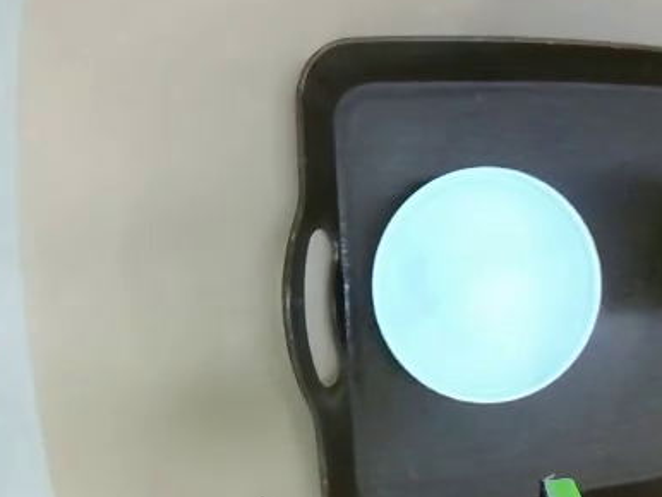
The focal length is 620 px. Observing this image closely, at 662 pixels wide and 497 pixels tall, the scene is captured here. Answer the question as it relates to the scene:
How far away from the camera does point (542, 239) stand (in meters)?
0.31

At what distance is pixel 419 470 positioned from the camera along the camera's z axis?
0.34m

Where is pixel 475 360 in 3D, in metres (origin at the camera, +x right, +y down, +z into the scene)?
(0.073, 0.057, 0.307)

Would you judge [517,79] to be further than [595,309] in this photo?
Yes

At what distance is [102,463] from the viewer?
341mm

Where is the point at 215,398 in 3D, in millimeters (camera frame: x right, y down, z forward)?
(-67, 84, 344)

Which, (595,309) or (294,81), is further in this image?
(294,81)

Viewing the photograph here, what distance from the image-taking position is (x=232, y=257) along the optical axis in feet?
1.14

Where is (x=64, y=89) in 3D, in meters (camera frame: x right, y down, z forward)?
(-0.163, -0.097, 0.348)

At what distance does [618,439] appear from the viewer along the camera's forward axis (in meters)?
0.34

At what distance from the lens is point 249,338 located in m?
0.34

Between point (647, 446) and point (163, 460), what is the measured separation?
0.30 metres

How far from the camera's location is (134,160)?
347mm

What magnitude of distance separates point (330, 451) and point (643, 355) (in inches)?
7.81

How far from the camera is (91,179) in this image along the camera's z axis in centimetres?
34.7

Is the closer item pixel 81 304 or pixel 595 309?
pixel 595 309

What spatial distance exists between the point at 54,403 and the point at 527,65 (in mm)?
342

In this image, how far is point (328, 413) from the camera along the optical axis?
1.063ft

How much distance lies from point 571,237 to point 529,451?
0.14m

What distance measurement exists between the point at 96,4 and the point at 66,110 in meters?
0.07

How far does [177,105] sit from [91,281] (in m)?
0.11
